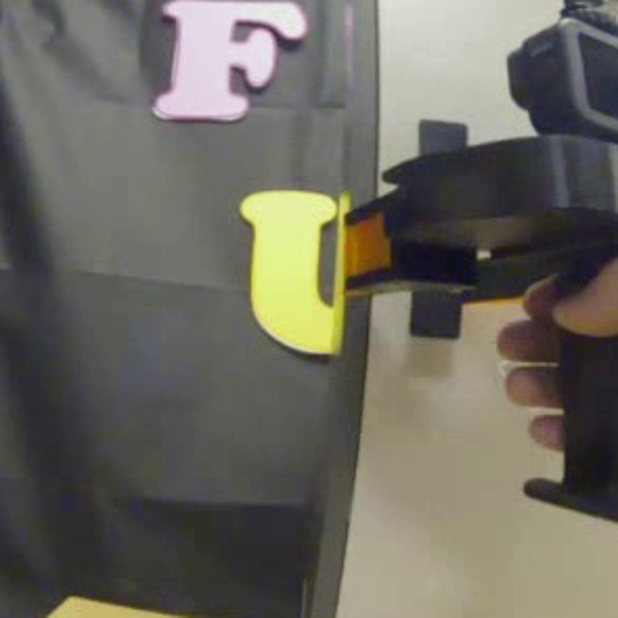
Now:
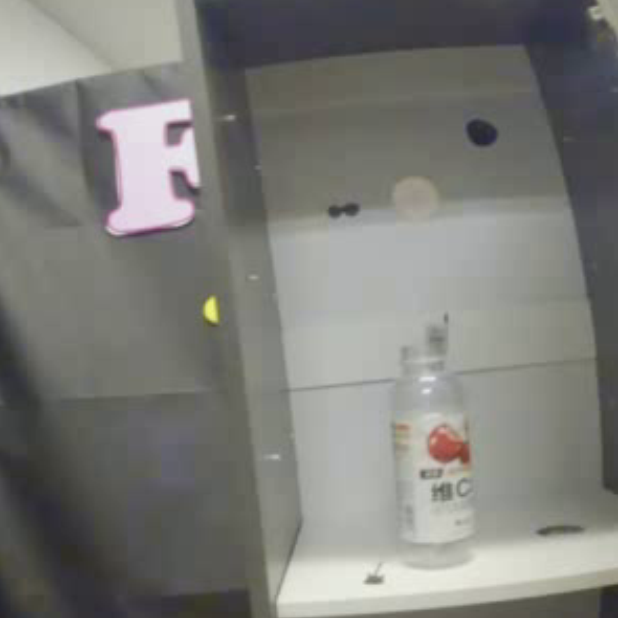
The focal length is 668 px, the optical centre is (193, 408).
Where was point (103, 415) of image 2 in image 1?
[118, 299]
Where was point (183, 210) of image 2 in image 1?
[237, 106]
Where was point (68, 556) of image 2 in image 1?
[49, 445]
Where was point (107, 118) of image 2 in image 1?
[175, 6]
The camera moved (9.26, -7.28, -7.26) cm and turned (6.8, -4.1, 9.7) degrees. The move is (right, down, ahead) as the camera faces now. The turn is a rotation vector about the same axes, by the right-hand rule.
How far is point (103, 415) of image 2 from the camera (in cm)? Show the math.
Same point in image 1: (118, 299)
Lens distortion: too large to triangulate
Depth by eye ≈ 119.2 cm
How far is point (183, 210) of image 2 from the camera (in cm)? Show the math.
Same point in image 1: (237, 106)
Lens distortion: too large to triangulate
Depth by eye ≈ 125.0 cm
